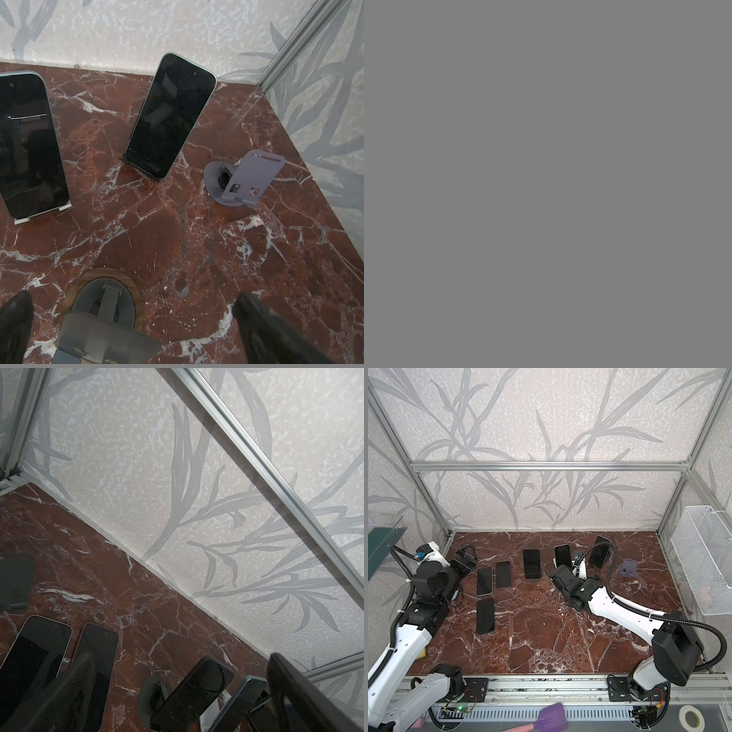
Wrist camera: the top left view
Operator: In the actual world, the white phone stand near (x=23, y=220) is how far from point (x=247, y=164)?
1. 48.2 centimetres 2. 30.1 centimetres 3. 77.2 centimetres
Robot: 2
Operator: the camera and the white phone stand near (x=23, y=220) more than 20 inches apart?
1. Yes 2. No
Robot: 2
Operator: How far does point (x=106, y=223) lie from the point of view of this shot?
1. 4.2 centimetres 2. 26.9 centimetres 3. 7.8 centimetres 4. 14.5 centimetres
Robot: 2
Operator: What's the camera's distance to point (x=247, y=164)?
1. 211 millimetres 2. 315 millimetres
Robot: 2
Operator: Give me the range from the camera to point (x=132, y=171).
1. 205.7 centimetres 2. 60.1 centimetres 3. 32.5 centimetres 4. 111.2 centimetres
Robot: 3
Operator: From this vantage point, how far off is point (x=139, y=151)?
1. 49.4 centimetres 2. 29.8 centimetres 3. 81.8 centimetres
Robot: 2
